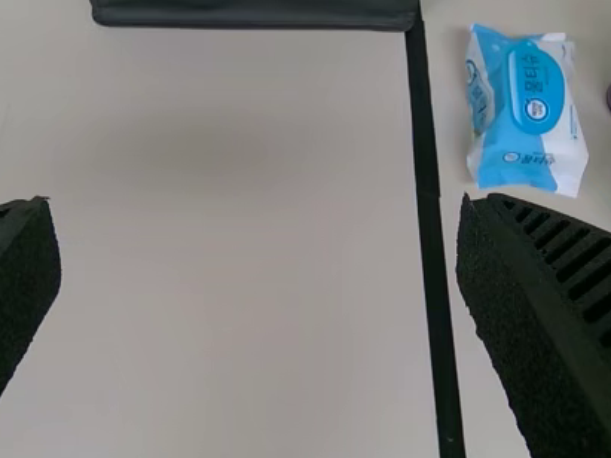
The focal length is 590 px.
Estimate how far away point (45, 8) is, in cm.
54.7
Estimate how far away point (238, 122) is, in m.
0.50
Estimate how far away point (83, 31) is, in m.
0.54
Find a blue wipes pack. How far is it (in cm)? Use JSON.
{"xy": [528, 134], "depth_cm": 43.9}
